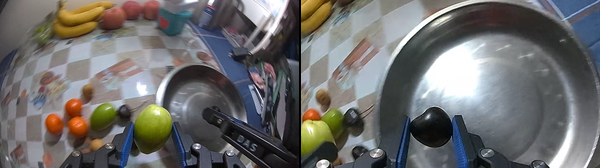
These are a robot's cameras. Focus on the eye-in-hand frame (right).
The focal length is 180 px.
Teleop here, how wide is the dark plum at (431, 131) so I can set the jaws (cm)? No need to be exact.
3

Estimate the distance between the camera and the dark plum at (431, 131). [cm] No need to be exact.
11

